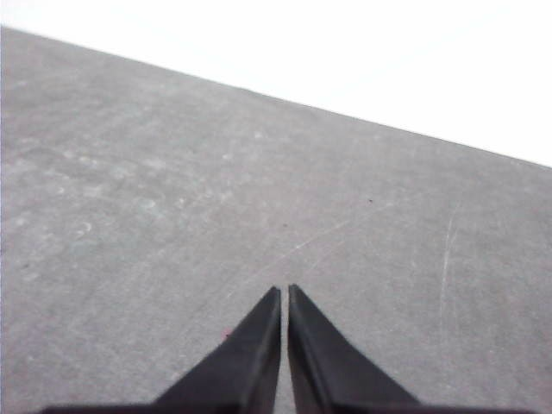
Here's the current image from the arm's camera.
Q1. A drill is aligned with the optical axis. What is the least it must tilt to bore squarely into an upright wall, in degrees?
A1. roughly 33 deg

